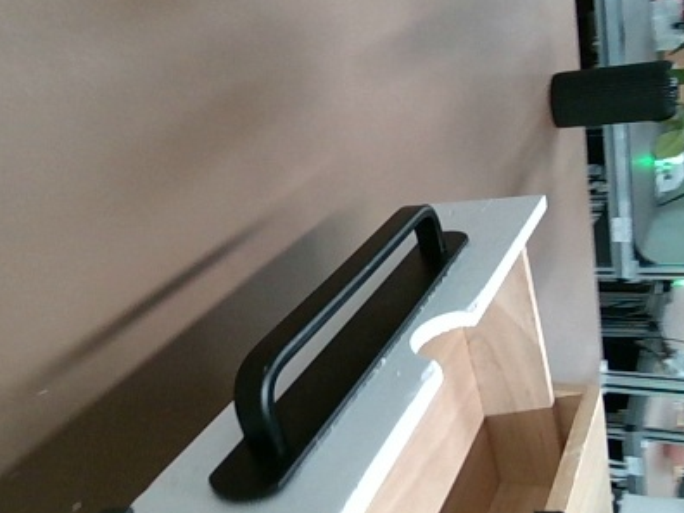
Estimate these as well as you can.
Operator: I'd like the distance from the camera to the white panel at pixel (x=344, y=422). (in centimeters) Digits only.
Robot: 23.2
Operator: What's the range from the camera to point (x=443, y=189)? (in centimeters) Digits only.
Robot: 74.3
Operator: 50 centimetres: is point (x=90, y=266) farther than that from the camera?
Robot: no
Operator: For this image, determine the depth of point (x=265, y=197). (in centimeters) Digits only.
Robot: 46.9
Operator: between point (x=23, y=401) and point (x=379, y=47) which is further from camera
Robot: point (x=379, y=47)
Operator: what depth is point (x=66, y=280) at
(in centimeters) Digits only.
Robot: 33.2
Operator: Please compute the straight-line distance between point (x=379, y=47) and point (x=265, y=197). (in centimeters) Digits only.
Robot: 22.4
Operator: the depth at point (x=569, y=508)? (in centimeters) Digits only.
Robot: 36.7
